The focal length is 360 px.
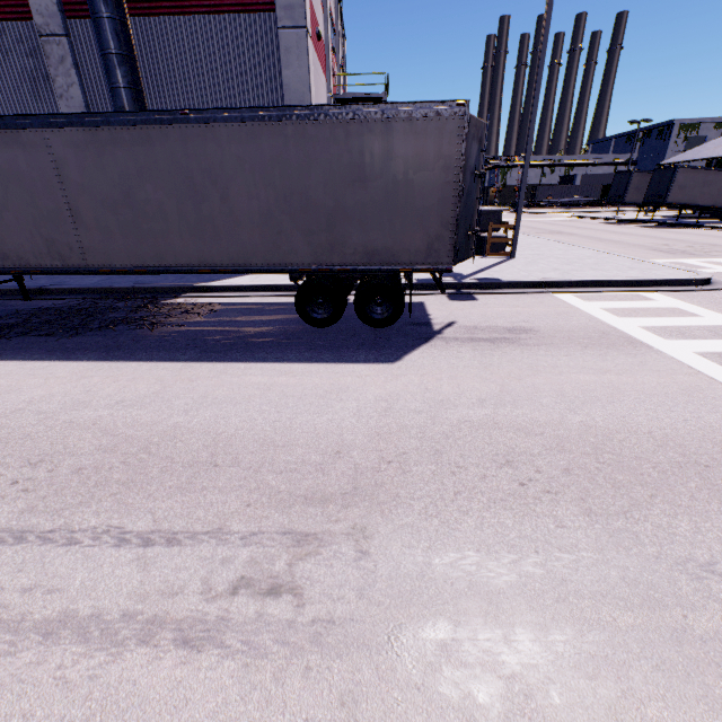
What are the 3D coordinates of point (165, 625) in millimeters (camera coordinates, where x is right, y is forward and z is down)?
(-1281, 2363, 1732)

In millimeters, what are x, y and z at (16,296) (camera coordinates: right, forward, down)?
(-10345, 10836, -1947)

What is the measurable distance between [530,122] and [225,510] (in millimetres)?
15387

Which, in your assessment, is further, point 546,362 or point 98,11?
point 98,11

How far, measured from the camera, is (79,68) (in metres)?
12.5

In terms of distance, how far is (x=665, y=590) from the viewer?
2512 millimetres

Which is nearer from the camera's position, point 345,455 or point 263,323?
point 345,455

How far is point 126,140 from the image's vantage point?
21.6 ft

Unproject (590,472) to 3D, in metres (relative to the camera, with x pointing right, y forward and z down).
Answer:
(2.29, 3.60, 1.11)

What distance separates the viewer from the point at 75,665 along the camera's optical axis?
7.11 ft

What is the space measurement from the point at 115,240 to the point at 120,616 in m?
7.27

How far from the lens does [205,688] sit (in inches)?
80.7

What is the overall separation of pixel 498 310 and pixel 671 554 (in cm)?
666

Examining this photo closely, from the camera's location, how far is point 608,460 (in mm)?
3750

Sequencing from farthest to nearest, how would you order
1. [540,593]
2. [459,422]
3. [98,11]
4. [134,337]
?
[98,11] → [134,337] → [459,422] → [540,593]

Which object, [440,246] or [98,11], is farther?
[98,11]

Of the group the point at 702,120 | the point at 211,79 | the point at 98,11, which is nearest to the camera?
the point at 98,11

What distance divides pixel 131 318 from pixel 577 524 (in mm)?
9611

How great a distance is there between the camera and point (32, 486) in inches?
140

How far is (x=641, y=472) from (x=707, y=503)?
1.67ft

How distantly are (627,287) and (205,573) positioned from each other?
12.4m

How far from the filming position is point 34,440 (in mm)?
4254

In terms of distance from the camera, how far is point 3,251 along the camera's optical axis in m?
7.56
